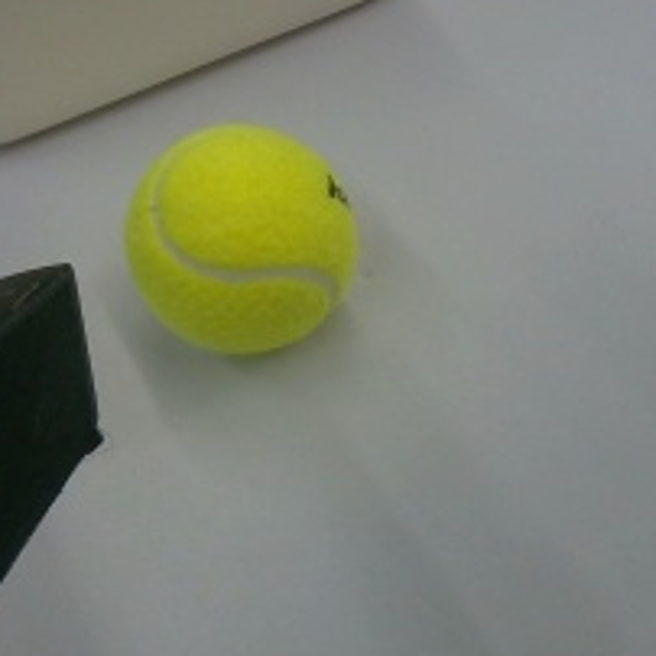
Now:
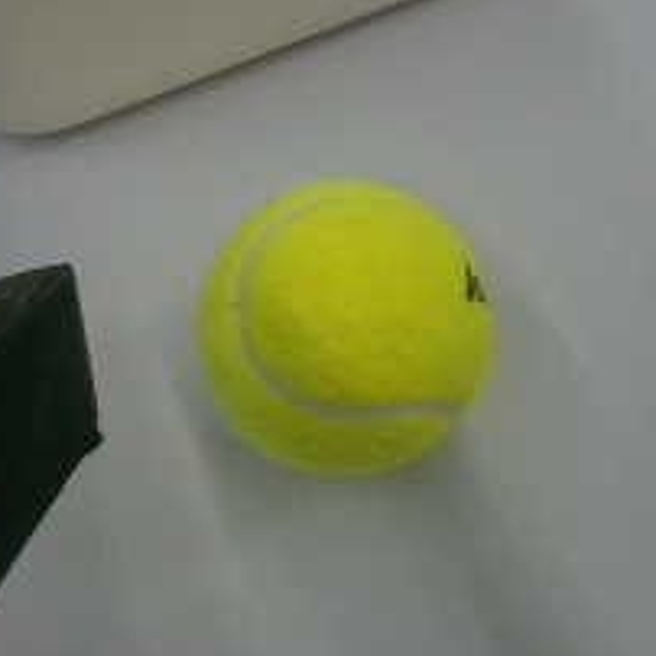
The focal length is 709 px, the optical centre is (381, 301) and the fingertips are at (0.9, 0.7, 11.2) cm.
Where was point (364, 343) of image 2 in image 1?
[250, 219]
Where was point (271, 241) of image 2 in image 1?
[177, 160]
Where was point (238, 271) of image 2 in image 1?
[155, 184]
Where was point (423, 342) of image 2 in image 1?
[296, 219]
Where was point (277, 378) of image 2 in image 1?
[188, 253]
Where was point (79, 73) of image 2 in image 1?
[20, 90]
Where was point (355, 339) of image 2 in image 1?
[243, 216]
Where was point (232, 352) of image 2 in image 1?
[153, 243]
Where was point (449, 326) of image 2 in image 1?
[315, 210]
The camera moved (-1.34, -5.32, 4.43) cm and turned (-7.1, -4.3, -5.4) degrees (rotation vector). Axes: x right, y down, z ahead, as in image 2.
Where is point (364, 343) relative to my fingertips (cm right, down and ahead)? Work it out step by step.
Match in image 1: (250, 219)
Lens distortion: small
Without the rotation = (250, 219) rotated by (7.1, 4.3, 5.4) degrees = (315, 120)
Disparity in y = 120 - 343 = -223 px
Pixels from centre = 120 - 301 = -181 px
Depth = (focal length · move down - pixels from centre · move ahead) / disparity = (709 · (-5.32) - (-181) · 4.43) / (-223) = (-3771.88 - (-801.83)) / (-223) = -2970.05 / (-223) = 13.3 cm
Right of the camera = (x - centre x) · depth / focal length = (364 - 381) · 13.3 / 709 = -0.3 cm
Down from the camera = (y - centre y) · depth / focal length = (343 - 301) · 13.3 / 709 = 0.8 cm
Offset = (right, down, depth) - fingertips = (-0.3, 0.8, 13.3) - (0.9, 0.7, 11.2) = (-1.2, 0.1, 2.1) cm
Between the fingers? no
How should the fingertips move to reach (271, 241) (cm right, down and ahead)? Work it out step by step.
Match in image 1: (177, 160)
Lens distortion: small
Without the rotation = (177, 160) rotated by (7.1, 4.3, 5.4) degrees = (246, 53)
Disparity in y = 53 - 241 = -188 px
Pixels from centre = 53 - 301 = -248 px
Depth = (focal length · move down - pixels from centre · move ahead) / disparity = (709 · (-5.32) - (-248) · 4.43) / (-188) = (-3771.88 - (-1098.64)) / (-188) = -2673.24 / (-188) = 14.2 cm
Right of the camera = (x - centre x) · depth / focal length = (271 - 381) · 14.2 / 709 = -2.2 cm
Down from the camera = (y - centre y) · depth / focal length = (241 - 301) · 14.2 / 709 = -1.2 cm
Offset = (right, down, depth) - fingertips = (-2.2, -1.2, 14.2) - (0.9, 0.7, 11.2) = (-3.1, -1.9, 3.0) cm
Between the fingers? no
